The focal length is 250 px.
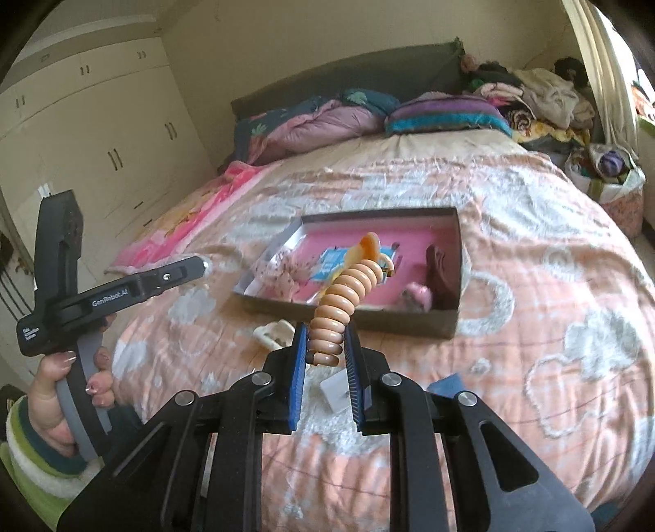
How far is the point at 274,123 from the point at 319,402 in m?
1.417

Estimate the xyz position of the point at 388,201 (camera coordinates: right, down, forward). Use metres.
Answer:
(0.135, -0.144, 0.516)

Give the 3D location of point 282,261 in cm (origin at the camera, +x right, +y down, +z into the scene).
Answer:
(-6.9, -1.1, 39.3)

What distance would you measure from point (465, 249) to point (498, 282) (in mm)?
82

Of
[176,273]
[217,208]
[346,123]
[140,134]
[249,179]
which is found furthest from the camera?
[140,134]

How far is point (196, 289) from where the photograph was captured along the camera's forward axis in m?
0.464

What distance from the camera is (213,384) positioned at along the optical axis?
275 mm

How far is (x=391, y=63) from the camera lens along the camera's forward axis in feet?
4.692

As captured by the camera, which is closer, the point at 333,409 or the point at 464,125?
the point at 333,409

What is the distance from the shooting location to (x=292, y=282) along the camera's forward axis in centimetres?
34.4

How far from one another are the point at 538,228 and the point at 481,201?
139 mm

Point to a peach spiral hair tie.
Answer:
(345, 301)

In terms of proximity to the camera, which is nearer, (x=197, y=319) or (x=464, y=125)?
(x=197, y=319)

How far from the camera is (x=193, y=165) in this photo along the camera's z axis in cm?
243.9

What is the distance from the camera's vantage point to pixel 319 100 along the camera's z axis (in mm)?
1298

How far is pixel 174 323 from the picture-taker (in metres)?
0.390

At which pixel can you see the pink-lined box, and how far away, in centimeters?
[448, 323], 22.0 centimeters

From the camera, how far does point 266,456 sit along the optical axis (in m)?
0.192

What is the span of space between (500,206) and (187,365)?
1.955 ft
